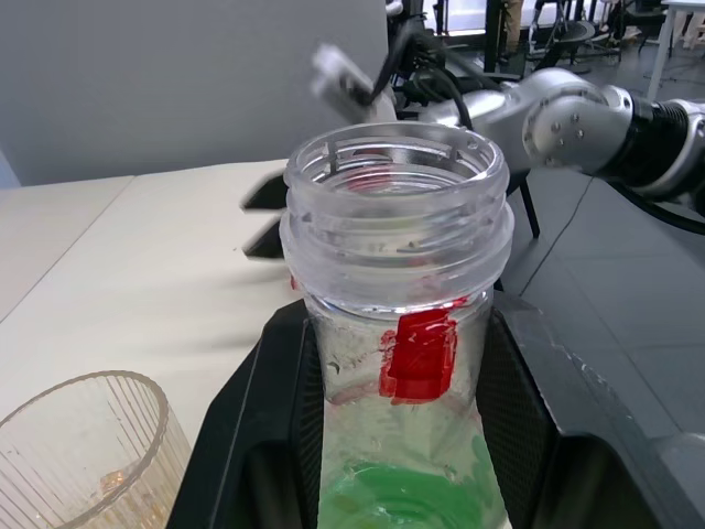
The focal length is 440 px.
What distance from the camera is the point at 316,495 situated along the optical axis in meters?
0.071

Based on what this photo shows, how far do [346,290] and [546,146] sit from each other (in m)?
0.265

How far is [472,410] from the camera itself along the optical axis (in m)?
0.086

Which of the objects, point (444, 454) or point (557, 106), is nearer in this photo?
point (444, 454)

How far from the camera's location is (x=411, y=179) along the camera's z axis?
0.084 m

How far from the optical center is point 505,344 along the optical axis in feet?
0.233

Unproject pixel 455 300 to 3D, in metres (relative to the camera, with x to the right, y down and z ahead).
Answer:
(0.016, 0.006, 0.069)

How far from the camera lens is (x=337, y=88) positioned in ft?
0.799

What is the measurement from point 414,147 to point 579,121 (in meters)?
0.243

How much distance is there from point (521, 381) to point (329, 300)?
1.24 inches

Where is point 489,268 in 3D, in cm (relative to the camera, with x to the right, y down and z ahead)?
(2.2, 0.1, 7.0)

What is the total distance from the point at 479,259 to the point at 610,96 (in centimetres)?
27.8

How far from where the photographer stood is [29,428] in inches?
6.43

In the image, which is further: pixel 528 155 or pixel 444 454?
pixel 528 155

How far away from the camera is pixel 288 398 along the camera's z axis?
0.208ft

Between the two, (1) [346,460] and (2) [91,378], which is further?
(2) [91,378]

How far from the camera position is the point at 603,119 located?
0.907 ft

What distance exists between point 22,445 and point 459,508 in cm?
16.1

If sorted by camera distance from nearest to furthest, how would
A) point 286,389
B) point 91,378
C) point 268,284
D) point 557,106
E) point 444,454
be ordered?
point 286,389, point 444,454, point 91,378, point 557,106, point 268,284

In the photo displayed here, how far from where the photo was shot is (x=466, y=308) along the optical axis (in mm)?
71

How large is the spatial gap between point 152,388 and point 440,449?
0.423 feet

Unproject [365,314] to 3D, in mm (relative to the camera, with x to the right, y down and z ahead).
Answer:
(2, 9, 69)

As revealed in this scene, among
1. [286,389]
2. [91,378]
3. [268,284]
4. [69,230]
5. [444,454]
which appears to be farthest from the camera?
[69,230]
